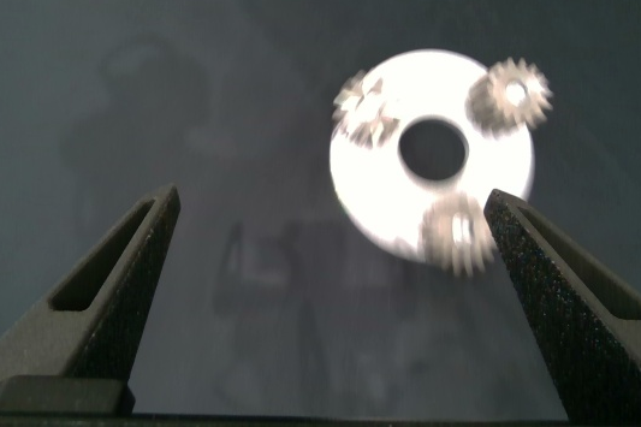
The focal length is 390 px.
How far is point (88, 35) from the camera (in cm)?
26.2
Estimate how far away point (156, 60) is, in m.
0.263
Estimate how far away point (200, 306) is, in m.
0.259
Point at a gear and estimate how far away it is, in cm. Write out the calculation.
Position in the image: (508, 102)
Edge pixels: (509, 58), (509, 129)
Size in the image = 129 − 58 = 71 px
True size ≈ 4.4 cm
Distance = focal length × true size / size in the image = 390 × 4.4 / 71 = 24.2 cm
